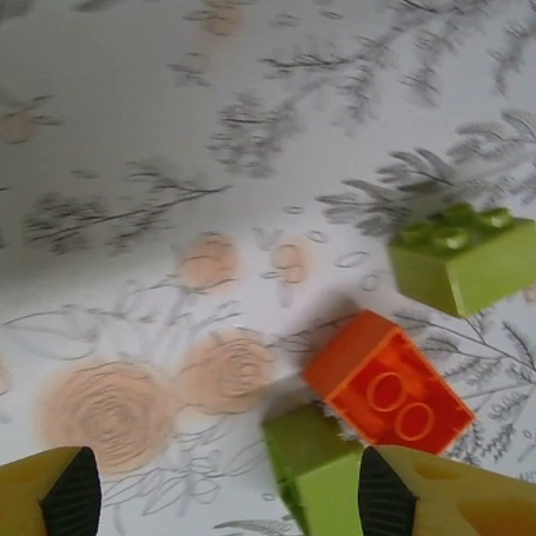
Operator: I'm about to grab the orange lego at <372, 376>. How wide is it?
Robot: 3.0 centimetres
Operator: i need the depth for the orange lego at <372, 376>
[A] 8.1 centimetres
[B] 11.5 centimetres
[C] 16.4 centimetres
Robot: C
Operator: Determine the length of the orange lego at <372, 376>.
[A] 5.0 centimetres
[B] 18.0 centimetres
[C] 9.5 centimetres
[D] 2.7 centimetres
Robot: A
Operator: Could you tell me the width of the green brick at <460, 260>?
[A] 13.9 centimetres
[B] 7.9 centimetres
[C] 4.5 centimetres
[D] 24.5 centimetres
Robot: C
